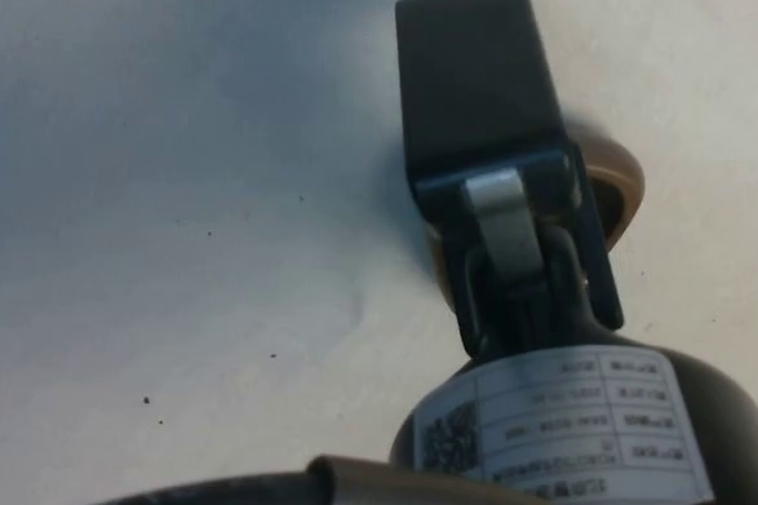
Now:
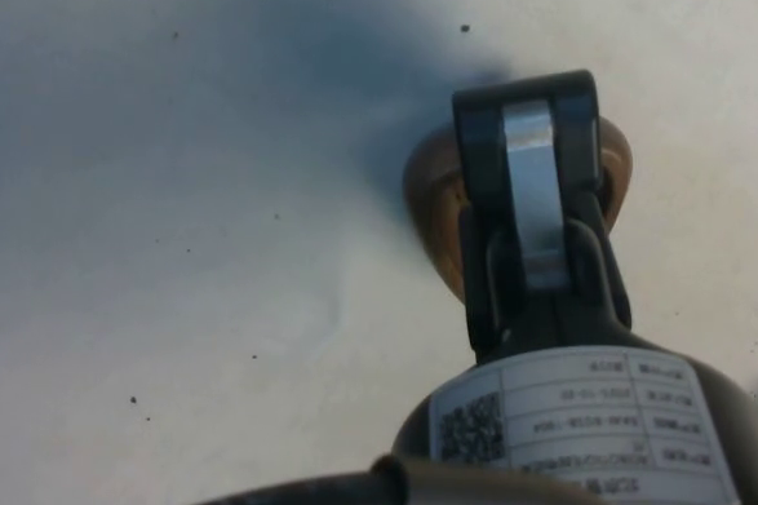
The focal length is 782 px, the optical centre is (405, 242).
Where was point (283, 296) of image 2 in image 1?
[303, 288]
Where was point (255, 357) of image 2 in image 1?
[272, 356]
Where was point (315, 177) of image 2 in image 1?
[341, 156]
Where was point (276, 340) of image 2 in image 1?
[295, 337]
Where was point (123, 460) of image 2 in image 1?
[131, 469]
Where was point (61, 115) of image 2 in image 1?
[82, 80]
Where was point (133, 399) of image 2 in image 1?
[146, 400]
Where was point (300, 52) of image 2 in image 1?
[329, 16]
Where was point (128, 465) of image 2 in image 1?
[136, 475]
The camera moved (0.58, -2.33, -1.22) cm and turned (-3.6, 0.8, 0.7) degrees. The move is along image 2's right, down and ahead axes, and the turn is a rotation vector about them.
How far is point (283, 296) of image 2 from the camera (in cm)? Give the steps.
Same point in image 1: (303, 288)
Lens distortion: small
With the camera's turn undone = (303, 288) rotated by (3.6, -0.8, -0.7) degrees = (292, 240)
Parallax in y = 240 - 296 = -56 px
Pixels from centre = 240 - 242 = -2 px
Depth = (focal length · move down - pixels from centre · move ahead) / parallax = (782 · (-2.33) - (-2) · (-1.22)) / (-56) = (-1822.06 - 2.44) / (-56) = -1824.5 / (-56) = 32.6 cm
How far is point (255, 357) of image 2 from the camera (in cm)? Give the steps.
Same point in image 1: (272, 356)
Lens distortion: small
With the camera's turn undone = (272, 356) rotated by (3.6, -0.8, -0.7) degrees = (263, 308)
Parallax in y = 308 - 357 = -49 px
Pixels from centre = 308 - 242 = 66 px
Depth = (focal length · move down - pixels from centre · move ahead) / parallax = (782 · (-2.33) - 66 · (-1.22)) / (-49) = (-1822.06 - (-80.52)) / (-49) = -1741.54 / (-49) = 35.5 cm
